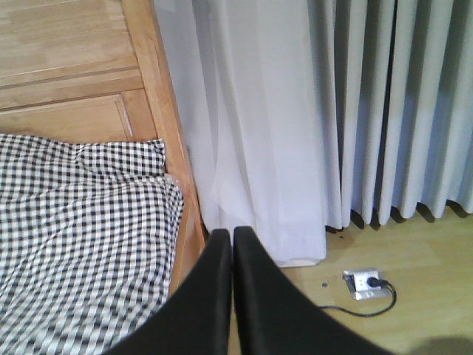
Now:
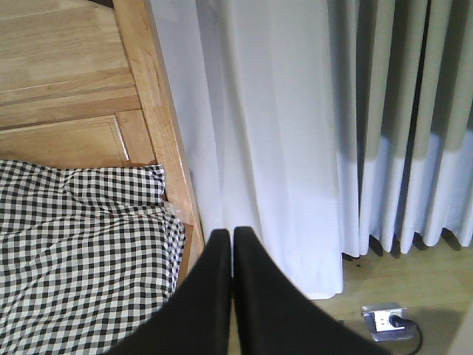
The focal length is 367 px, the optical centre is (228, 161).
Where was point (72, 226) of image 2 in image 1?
[84, 190]
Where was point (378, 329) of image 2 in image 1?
[357, 289]
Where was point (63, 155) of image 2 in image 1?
[74, 131]
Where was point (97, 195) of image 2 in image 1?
[106, 166]
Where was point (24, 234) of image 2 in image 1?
[43, 196]
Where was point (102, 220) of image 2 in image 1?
[111, 186]
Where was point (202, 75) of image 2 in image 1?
[198, 60]
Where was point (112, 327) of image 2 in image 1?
[124, 265]
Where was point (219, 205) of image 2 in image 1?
[214, 179]
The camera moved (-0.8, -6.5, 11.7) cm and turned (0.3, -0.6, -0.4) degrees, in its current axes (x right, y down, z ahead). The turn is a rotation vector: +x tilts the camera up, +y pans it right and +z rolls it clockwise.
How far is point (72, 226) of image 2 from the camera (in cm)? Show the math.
Same point in image 1: (84, 190)
Lens distortion: small
With the camera's turn undone = (84, 190) rotated by (-0.3, 0.6, 0.4) degrees = (88, 191)
Disparity in y = 191 - 226 = -35 px
Pixels from centre = 191 - 161 = 30 px
Depth = (focal length · move down - pixels from centre · move ahead) / disparity = (367 · (-6.5) - 30 · 11.7) / (-35) = (-2385.5 - 351) / (-35) = -2736.5 / (-35) = 78.2 cm
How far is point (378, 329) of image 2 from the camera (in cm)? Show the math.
Same point in image 1: (357, 289)
Lens distortion: small
With the camera's turn undone = (357, 289) rotated by (-0.3, 0.6, 0.4) degrees = (361, 293)
Disparity in y = 293 - 329 = -36 px
Pixels from centre = 293 - 161 = 132 px
Depth = (focal length · move down - pixels from centre · move ahead) / disparity = (367 · (-6.5) - 132 · 11.7) / (-36) = (-2385.5 - 1544.4) / (-36) = -3929.9 / (-36) = 109.2 cm
